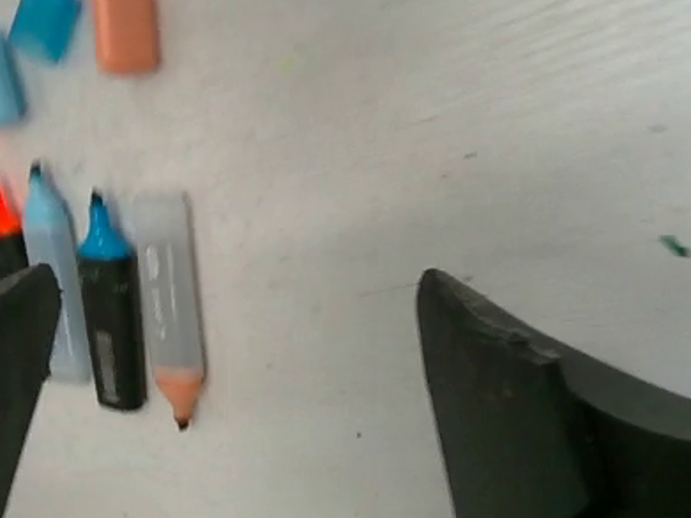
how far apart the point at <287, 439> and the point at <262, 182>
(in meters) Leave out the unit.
0.105
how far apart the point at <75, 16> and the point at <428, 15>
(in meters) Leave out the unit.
0.151
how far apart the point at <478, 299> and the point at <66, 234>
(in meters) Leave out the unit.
0.226
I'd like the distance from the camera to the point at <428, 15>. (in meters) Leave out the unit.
0.222
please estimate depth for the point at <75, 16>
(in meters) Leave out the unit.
0.273
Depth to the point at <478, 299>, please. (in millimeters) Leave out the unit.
132
